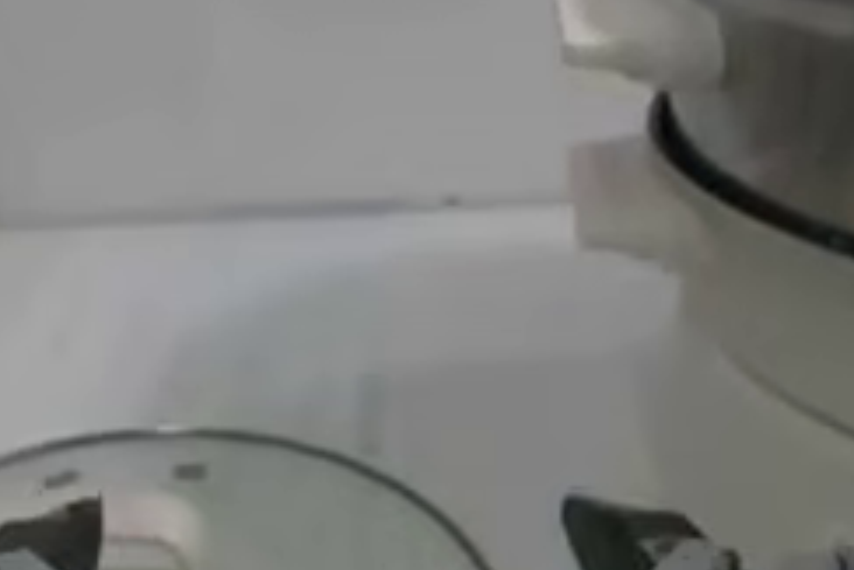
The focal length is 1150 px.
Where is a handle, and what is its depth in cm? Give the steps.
Position in the image: (642, 33)
Edge pixels: (566, 48), (717, 18)
Apparent size = √((717 − 566)² + (48 − 18)²) = 154 px
Real size ≈ 4.3 cm
Depth = focal length × real size / apparent size = 1150 × 4.3 / 154 = 32.1 cm
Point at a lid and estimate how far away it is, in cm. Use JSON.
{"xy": [260, 529], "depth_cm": 44.4}
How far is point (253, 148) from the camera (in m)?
0.724
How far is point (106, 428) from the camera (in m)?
0.529
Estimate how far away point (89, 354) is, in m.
0.594
